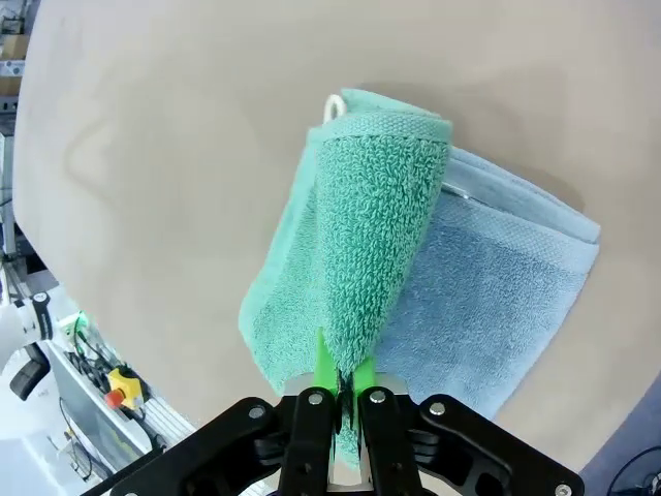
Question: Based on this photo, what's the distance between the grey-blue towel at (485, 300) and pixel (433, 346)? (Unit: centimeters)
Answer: approx. 5.1 centimetres

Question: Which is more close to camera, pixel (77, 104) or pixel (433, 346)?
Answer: pixel (433, 346)

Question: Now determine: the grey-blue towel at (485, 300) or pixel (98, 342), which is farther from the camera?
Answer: pixel (98, 342)

